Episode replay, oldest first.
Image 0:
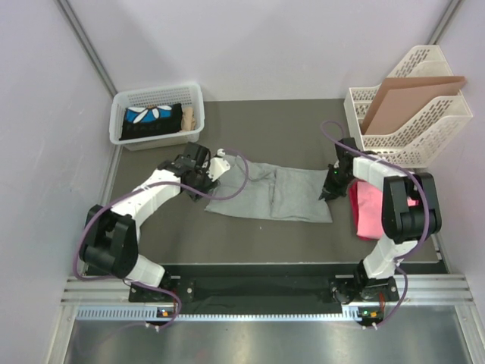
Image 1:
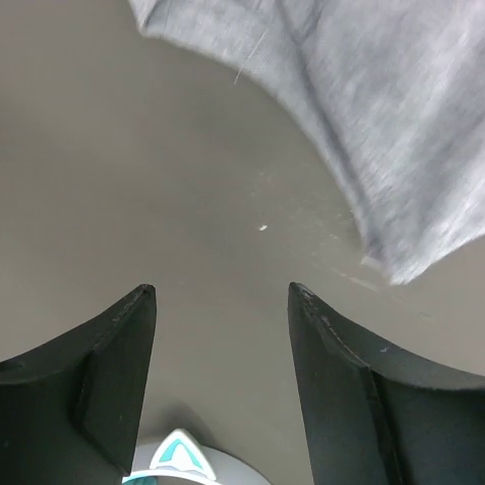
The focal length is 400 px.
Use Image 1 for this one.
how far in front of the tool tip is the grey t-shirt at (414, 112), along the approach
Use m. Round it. Something like 0.06 metres.
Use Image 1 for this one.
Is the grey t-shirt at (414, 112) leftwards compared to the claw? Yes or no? No.
